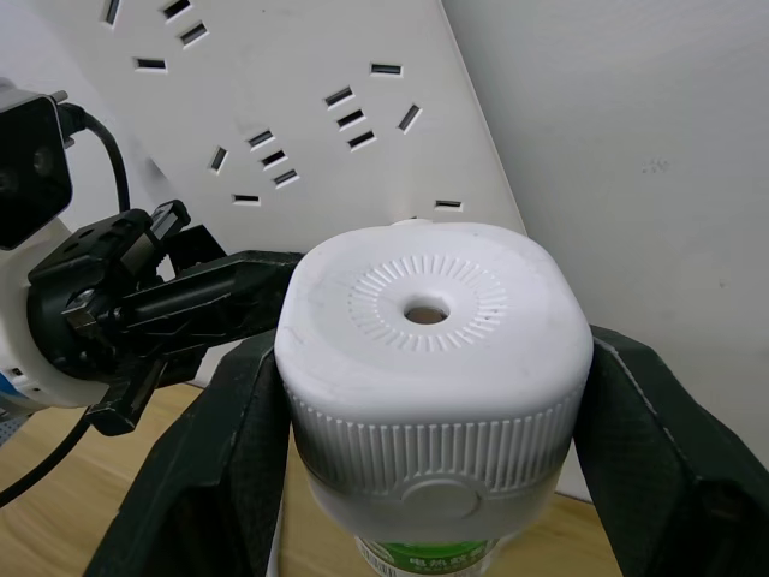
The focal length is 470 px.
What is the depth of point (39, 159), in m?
0.140
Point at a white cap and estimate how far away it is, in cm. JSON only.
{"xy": [434, 427], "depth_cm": 6.9}
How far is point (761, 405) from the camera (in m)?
0.210
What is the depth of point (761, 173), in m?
0.136
